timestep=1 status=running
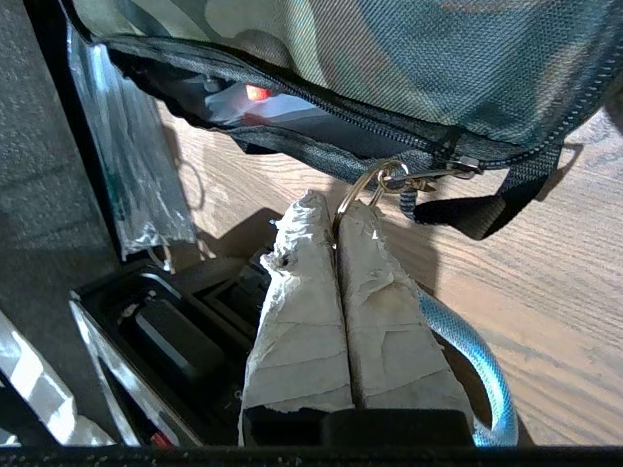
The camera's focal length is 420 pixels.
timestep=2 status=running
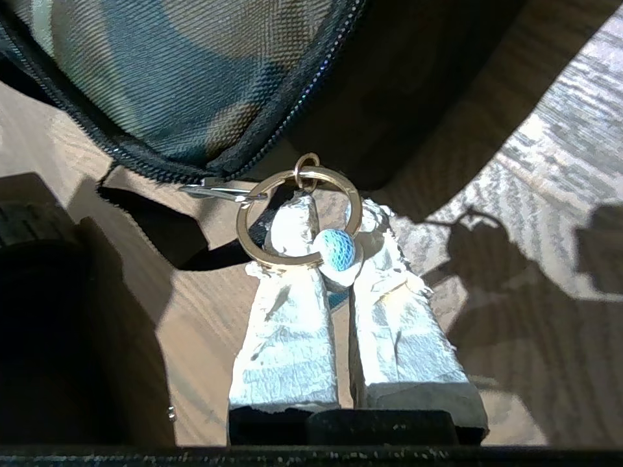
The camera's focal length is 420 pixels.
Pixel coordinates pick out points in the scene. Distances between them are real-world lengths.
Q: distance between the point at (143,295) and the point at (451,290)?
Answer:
11.2 inches.
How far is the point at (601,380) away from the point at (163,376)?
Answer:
13.6 inches.
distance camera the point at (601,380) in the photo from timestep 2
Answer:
8.8 inches.
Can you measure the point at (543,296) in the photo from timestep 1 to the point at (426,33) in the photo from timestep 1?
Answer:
11.0 inches.
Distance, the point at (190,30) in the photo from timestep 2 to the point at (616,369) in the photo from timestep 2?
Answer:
10.0 inches.
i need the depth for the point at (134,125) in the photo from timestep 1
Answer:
24.6 inches.
